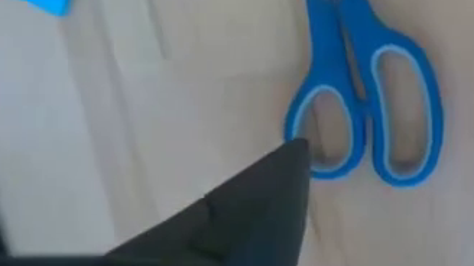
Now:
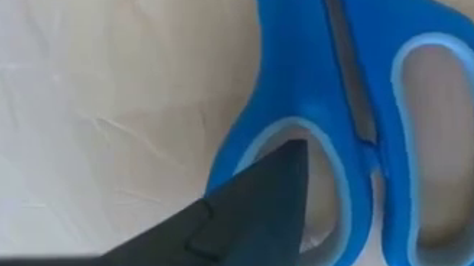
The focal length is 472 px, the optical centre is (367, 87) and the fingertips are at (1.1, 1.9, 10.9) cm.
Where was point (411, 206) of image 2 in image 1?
[384, 139]
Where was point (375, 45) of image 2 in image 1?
[363, 52]
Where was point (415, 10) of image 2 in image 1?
[380, 32]
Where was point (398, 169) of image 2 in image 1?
[377, 117]
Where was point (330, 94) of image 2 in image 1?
[342, 74]
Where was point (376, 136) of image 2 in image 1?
[366, 97]
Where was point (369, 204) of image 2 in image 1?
[363, 135]
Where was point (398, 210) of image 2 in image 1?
[378, 140]
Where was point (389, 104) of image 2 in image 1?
[371, 81]
